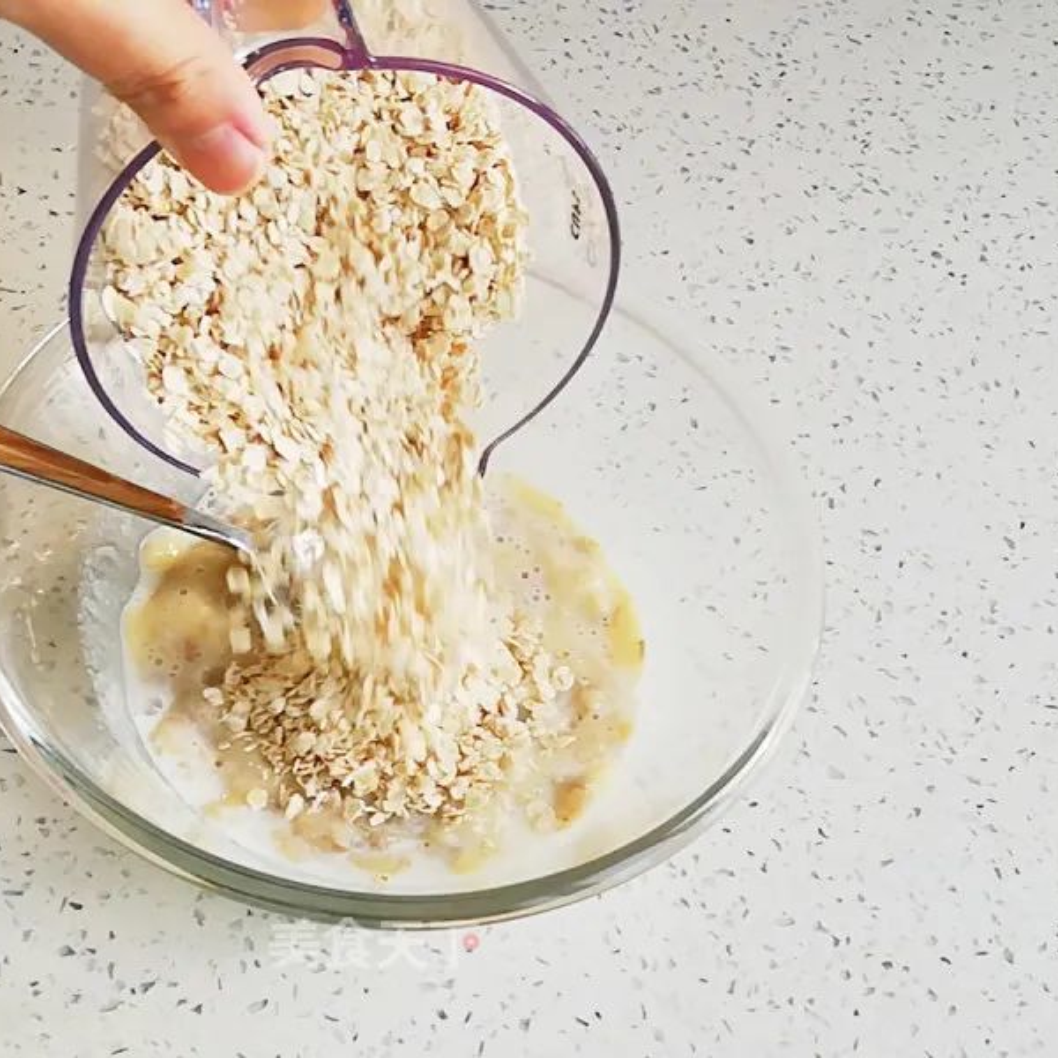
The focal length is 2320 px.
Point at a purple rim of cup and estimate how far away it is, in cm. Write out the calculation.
Position in the image: (344, 62)
Edges: (74, 268), (588, 147)
Size in pixels = sqrt((588 - 74)**2 + (268 - 147)**2) = 528 px
Actual size ~ 11.9 cm
Depth = focal length * actual size / size in pixels = 2320 * 11.9 / 528 = 52.3 cm
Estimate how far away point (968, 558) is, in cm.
67.1
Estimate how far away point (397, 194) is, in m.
0.579
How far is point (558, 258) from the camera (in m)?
0.621
